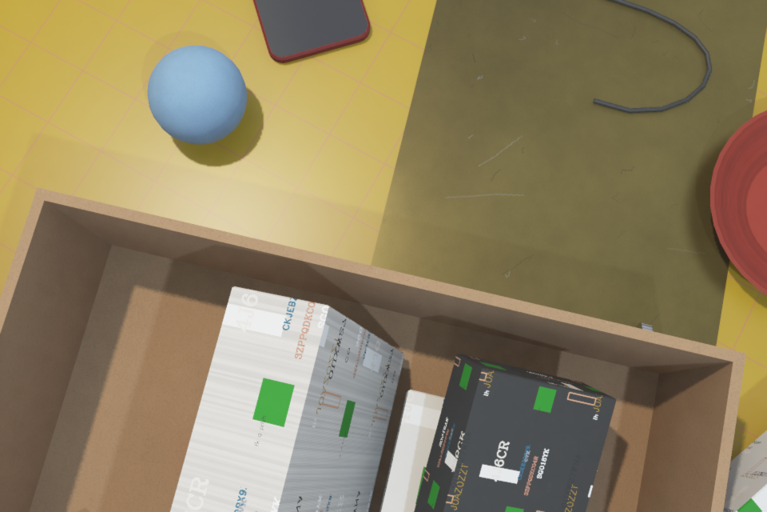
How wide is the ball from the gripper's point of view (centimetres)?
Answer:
6.4 centimetres
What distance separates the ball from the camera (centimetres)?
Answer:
52.5 centimetres
